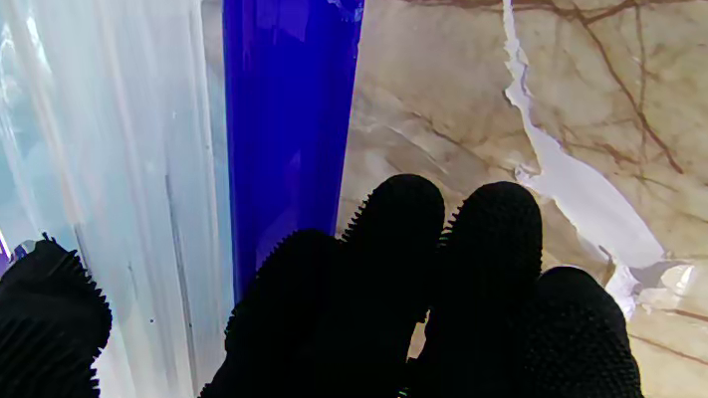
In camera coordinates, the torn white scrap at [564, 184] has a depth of 126 mm.
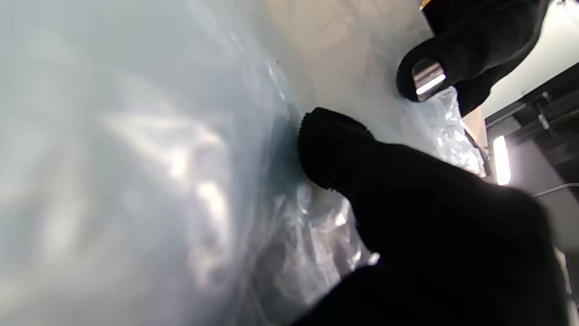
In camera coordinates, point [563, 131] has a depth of 3065 mm.
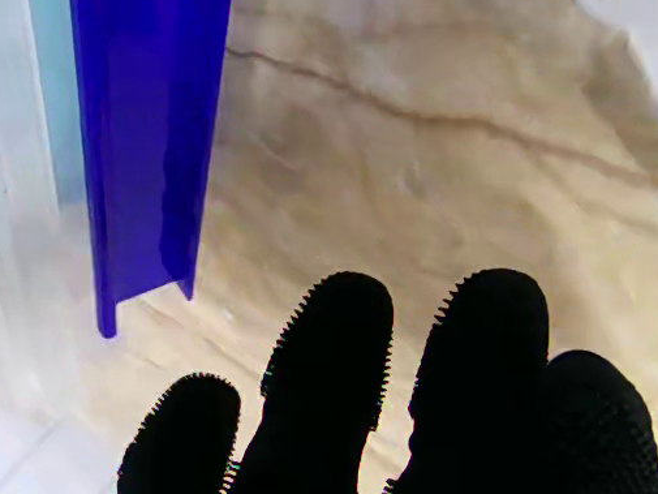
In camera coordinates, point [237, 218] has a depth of 196 mm.
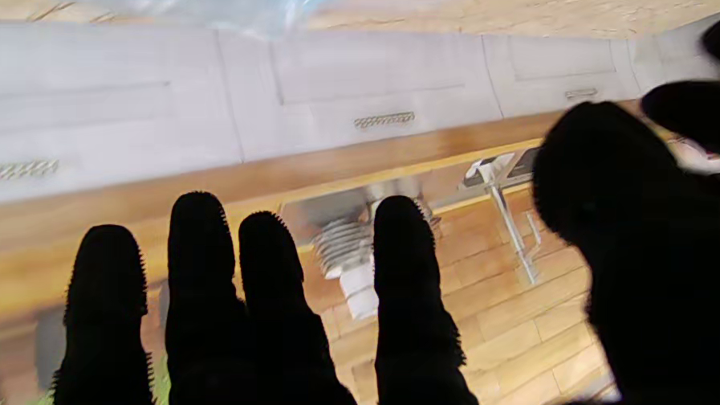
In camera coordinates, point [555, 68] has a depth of 668 mm.
